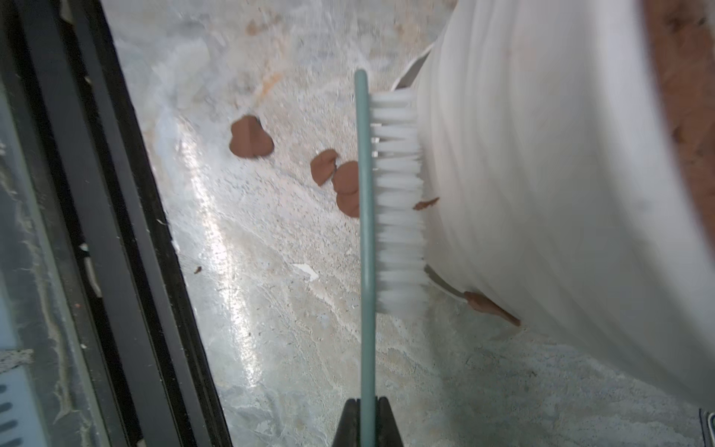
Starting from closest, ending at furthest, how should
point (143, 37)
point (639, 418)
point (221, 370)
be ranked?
point (143, 37), point (221, 370), point (639, 418)

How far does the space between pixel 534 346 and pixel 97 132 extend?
1.254ft

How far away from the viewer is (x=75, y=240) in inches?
6.53

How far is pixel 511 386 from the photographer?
236 mm

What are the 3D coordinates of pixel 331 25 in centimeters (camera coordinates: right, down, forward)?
(-1.9, -12.8, 17.5)

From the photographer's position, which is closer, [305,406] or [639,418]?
[305,406]

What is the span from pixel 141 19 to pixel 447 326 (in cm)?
30.0

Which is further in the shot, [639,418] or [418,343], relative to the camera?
[639,418]

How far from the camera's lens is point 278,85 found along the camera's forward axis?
17.3 centimetres

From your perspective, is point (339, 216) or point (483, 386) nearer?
point (339, 216)

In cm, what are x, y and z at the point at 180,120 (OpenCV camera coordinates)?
(-11.8, -6.2, 16.5)

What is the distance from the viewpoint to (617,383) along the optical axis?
0.855 ft

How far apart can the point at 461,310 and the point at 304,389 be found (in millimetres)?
144

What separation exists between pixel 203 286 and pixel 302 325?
7.6 cm

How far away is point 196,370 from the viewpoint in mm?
185

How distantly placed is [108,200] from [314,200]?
0.433ft

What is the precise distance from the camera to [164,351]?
180 millimetres

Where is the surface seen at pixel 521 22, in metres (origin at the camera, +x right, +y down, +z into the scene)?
(0.038, -0.043, 0.058)

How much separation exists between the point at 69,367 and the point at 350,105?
9.96 inches

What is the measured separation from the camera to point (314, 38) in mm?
174

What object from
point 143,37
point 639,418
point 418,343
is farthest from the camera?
point 639,418

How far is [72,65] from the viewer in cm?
16.1

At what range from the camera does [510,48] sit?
6.1 centimetres
